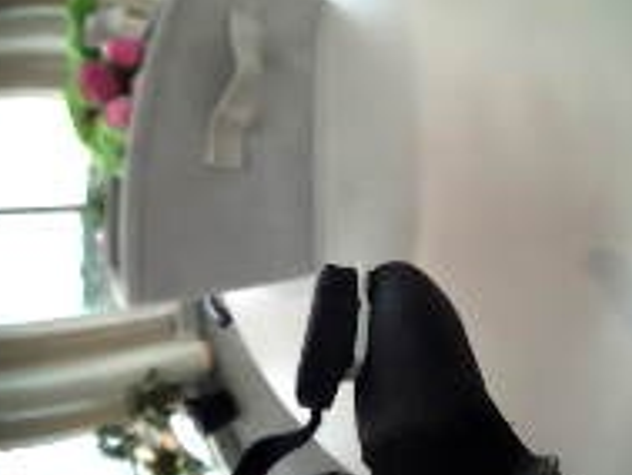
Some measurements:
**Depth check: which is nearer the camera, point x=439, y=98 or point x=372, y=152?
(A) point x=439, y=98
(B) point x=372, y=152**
(A)

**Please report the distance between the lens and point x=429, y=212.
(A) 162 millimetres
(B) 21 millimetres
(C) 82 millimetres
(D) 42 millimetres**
(A)

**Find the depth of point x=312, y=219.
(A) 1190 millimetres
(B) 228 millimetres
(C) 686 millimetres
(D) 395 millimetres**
(B)

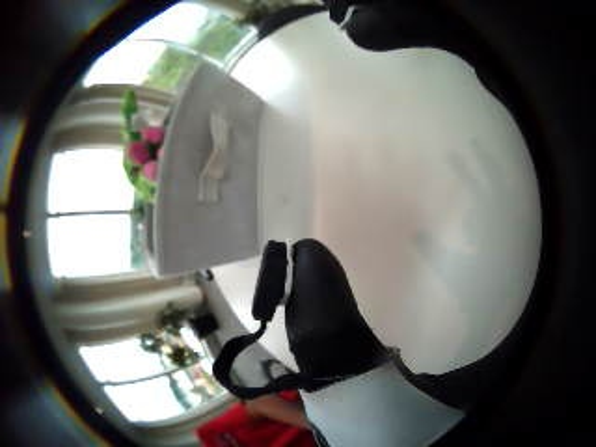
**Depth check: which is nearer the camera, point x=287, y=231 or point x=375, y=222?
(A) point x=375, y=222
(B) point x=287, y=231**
(A)

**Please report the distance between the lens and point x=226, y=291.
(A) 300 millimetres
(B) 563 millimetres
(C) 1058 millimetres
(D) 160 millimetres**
(A)

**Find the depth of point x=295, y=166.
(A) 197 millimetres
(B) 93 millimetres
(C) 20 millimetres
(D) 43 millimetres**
(A)

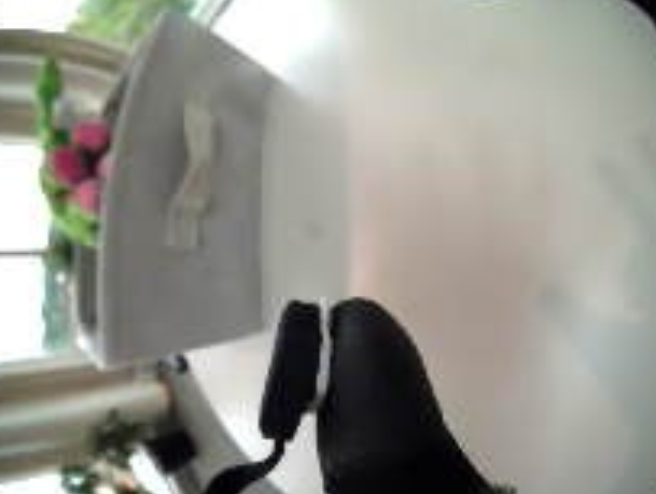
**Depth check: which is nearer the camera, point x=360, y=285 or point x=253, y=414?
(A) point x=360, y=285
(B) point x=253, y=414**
(A)

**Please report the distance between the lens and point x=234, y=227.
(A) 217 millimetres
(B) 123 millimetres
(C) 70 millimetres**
(A)

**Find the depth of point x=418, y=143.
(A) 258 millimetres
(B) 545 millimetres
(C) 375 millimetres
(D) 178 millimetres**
(D)

